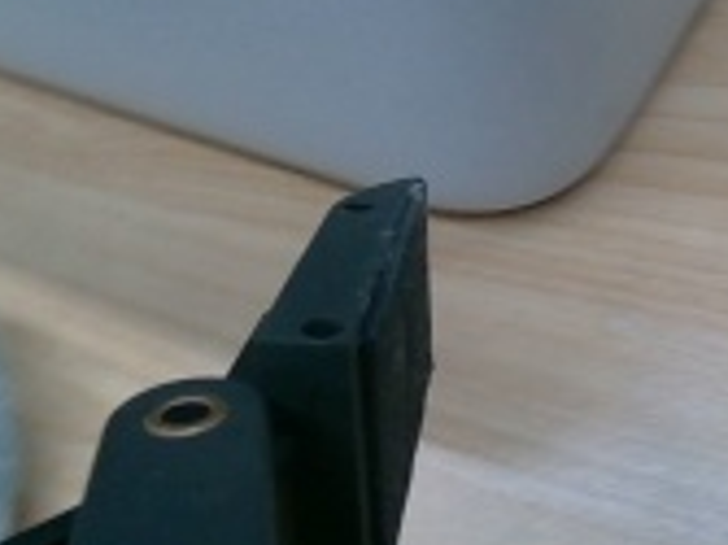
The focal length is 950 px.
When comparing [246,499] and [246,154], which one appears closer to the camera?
[246,499]

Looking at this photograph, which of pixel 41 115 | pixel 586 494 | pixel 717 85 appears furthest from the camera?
pixel 41 115

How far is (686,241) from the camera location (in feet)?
0.55

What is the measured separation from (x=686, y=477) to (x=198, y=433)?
0.09m

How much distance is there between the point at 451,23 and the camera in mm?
143

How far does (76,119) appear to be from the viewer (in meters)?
0.23

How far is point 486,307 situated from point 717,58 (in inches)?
3.26

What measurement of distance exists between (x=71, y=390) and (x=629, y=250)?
0.335ft

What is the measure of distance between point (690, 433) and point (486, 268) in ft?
0.16

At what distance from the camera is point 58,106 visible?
23.3 centimetres

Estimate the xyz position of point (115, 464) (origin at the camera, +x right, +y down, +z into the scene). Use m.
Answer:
(-0.016, 0.013, 0.068)

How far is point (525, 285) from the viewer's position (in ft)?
0.56

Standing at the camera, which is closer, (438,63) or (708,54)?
(438,63)

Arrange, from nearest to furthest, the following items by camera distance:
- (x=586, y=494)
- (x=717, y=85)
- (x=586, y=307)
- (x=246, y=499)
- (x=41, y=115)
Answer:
(x=246, y=499)
(x=586, y=494)
(x=586, y=307)
(x=717, y=85)
(x=41, y=115)

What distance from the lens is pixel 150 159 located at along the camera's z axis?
0.21m

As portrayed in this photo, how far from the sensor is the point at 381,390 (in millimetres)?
76

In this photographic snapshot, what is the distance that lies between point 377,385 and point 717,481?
84 millimetres

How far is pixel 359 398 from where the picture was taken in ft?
0.24

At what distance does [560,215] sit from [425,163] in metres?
0.03

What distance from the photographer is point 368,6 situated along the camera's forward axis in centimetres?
14.6

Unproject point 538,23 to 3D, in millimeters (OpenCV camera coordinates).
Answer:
(27, -39, 143)

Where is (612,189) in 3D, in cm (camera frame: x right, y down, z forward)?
(4.8, -1.6, 17.9)

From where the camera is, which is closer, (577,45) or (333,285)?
(333,285)
